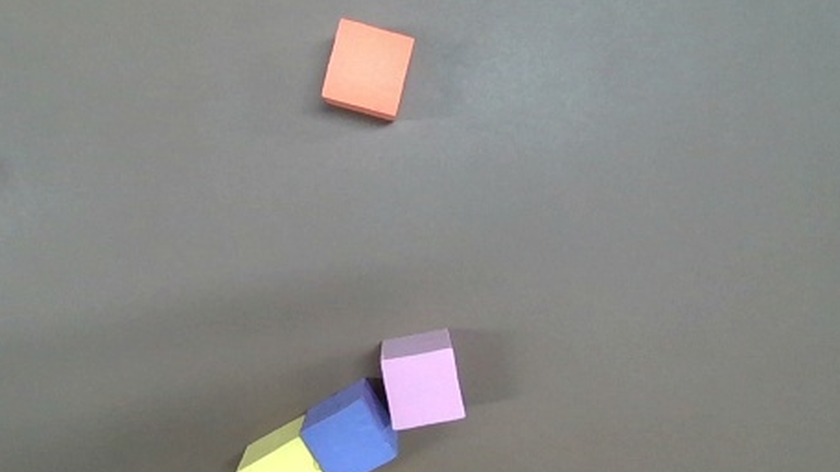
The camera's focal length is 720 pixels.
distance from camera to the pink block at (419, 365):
0.578 m
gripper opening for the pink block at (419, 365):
0.057 m
